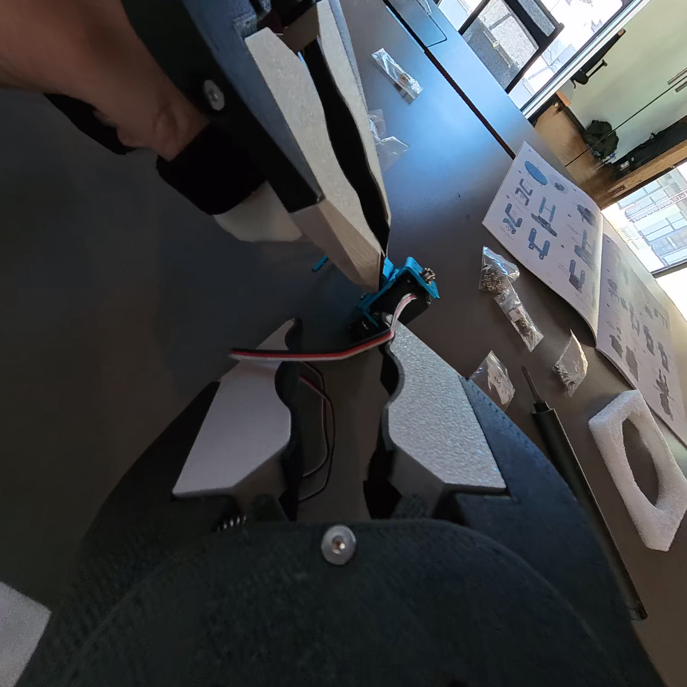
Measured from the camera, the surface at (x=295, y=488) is 13.9 centimeters away.
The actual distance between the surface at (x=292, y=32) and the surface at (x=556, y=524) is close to 16.5 centimeters.
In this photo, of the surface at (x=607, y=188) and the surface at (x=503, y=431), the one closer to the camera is the surface at (x=503, y=431).
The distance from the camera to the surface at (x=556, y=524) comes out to 5.6 centimeters.
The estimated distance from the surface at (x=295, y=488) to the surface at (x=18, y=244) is 15.9 centimeters.
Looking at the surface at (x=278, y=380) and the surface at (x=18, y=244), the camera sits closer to the surface at (x=278, y=380).
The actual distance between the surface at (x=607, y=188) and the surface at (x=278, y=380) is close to 510.6 centimeters.
